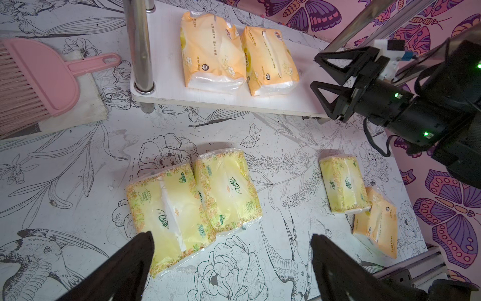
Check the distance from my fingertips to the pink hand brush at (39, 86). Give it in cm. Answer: approx. 35.8 cm
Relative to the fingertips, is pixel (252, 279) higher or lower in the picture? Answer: lower
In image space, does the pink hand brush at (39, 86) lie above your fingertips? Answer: yes
